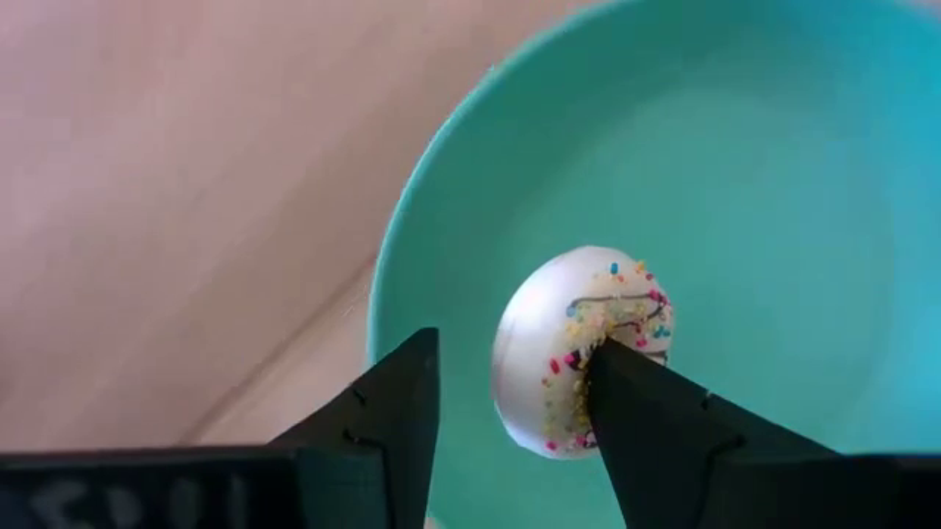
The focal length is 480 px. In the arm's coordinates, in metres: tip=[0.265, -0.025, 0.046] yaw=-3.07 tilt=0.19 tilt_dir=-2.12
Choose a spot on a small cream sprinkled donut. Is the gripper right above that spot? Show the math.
Small cream sprinkled donut: at (593, 299)
Where the gripper would land: (518, 350)
Gap right in the picture ≈ 0.013 m
Gap up in the picture ≈ 0.014 m
Picture right, in the arm's axes = (cos(yaw), sin(yaw)) = (cos(-3.07), sin(-3.07)) = (-0.997, -0.072)
Picture up, in the arm's axes = (-sin(yaw), cos(yaw)) = (0.072, -0.997)
Move = gap right × picture right + gap up × picture up = 0.013 × (-0.997, -0.072) + 0.014 × (0.072, -0.997) = (-0.012, -0.015) m
Target = tip + move = (0.265, -0.025) + (-0.012, -0.015) = (0.253, -0.040) m
Distance to move = √((-0.012)² + (-0.015)²) = 0.019 m
Lined up (within 0.02 m)? 0.019 < 0.02, so yes
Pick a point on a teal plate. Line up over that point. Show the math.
Teal plate: at (703, 134)
Where the gripper would land: (518, 350)
Gap right in the picture ≈ 0.060 m
Gap up in the picture ≈ 0.051 m
Picture right, in the arm's axes = (cos(yaw), sin(yaw)) = (cos(-3.07), sin(-3.07)) = (-0.997, -0.072)
Picture up, in the arm's axes = (-sin(yaw), cos(yaw)) = (0.072, -0.997)
Move = gap right × picture right + gap up × picture up = 0.060 × (-0.997, -0.072) + 0.051 × (0.072, -0.997) = (-0.056, -0.055) m
Target = tip + move = (0.265, -0.025) + (-0.056, -0.055) = (0.209, -0.080) m
Distance to move = √((-0.056)² + (-0.055)²) = 0.078 m
Lined up already (within 0.02 m)? 0.078 ≥ 0.02, so no
